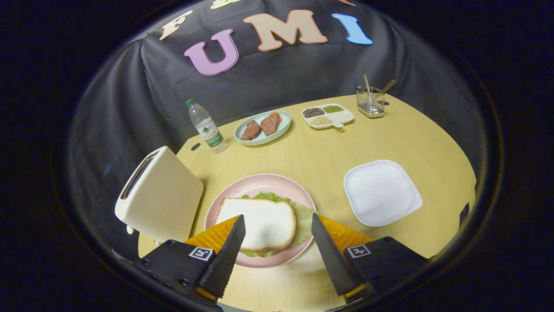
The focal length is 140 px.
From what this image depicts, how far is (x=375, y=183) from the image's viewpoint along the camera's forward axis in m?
0.22

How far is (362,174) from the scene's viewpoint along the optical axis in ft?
0.79

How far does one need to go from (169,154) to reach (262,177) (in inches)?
8.50

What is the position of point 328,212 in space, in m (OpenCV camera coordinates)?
(0.080, 0.098, 0.213)

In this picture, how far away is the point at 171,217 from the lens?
0.661 ft

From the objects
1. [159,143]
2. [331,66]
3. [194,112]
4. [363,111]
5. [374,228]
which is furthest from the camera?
[159,143]

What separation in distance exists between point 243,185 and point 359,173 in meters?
0.23

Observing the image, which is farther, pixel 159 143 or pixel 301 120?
pixel 159 143

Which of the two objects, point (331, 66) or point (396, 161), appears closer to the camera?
point (396, 161)

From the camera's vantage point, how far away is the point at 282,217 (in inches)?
7.96

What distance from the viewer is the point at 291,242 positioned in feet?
0.57

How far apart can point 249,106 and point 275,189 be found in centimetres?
62.8

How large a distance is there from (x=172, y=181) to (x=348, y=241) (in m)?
0.32

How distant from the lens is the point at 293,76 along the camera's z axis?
23.67 inches

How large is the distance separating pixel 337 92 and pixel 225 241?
32.71 inches

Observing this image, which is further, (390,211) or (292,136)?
(292,136)

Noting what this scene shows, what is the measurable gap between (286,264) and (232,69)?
867 millimetres

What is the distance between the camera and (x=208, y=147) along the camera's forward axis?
1.738 ft

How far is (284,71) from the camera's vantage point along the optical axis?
1.903 ft

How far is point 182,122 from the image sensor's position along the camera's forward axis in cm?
70.1

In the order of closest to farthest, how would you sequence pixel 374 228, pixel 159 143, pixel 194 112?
pixel 374 228
pixel 194 112
pixel 159 143

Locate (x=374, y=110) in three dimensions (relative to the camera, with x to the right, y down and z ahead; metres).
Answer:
(0.308, -0.191, 0.364)

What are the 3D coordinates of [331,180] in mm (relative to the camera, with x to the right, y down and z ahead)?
(99, 42, 261)
